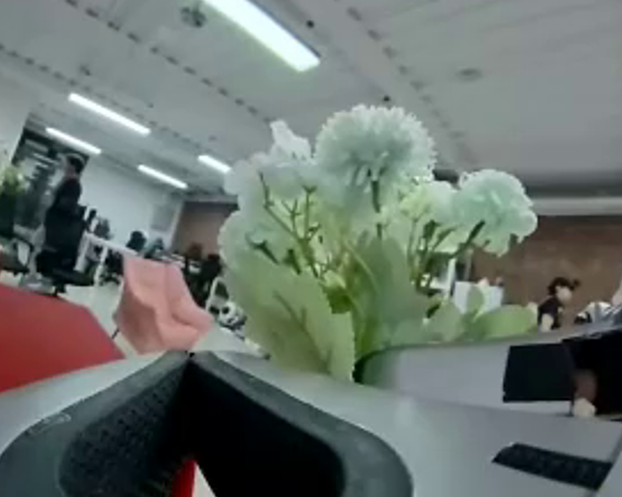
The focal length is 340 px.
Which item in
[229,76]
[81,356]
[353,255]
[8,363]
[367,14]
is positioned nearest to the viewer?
[353,255]

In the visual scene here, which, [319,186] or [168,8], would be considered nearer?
[319,186]

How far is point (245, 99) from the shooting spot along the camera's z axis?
3774 millimetres

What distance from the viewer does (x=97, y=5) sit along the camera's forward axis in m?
2.221

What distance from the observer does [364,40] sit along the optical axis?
7.839 ft

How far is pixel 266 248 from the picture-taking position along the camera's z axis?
0.163 meters

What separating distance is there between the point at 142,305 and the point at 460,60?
3027mm

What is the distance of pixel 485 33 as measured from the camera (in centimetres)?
223.0

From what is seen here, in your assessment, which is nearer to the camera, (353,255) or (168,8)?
(353,255)

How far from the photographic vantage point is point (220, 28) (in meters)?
2.549

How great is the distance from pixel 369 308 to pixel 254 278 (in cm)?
5.0

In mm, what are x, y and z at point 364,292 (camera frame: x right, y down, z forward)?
(23, 18, 156)

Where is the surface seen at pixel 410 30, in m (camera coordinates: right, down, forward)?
(0.824, -1.523, 2.340)

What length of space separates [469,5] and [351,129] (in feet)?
8.560

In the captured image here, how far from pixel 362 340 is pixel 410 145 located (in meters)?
0.085

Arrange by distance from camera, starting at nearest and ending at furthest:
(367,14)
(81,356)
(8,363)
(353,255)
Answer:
(353,255) → (8,363) → (81,356) → (367,14)

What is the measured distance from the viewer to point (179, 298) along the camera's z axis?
2.728 metres

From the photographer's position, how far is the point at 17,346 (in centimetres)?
40.4

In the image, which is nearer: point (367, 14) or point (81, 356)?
point (81, 356)

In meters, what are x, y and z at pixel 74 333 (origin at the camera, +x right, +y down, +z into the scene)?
(-0.465, 0.197, 0.600)

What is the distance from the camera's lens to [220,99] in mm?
3826

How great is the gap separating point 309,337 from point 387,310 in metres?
0.035

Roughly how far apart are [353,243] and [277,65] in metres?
3.344
